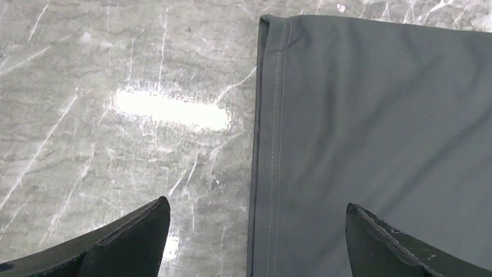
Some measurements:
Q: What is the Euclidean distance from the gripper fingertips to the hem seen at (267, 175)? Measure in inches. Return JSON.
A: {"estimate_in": 5}
